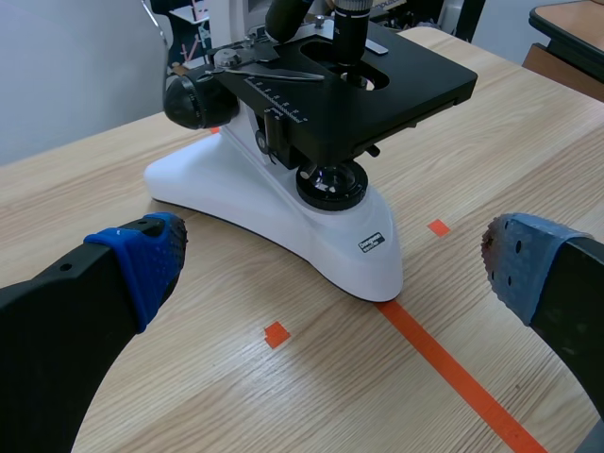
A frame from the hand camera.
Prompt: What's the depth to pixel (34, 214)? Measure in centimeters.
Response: 41.2

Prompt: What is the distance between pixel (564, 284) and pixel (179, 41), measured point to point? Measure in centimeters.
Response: 145.1

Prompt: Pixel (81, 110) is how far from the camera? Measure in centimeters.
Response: 125.2

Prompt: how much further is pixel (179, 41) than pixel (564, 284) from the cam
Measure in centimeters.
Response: 118.6

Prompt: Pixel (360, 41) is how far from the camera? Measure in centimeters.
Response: 23.6

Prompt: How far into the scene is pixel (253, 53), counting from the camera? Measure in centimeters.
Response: 26.1

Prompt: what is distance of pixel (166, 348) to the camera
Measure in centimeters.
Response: 31.4

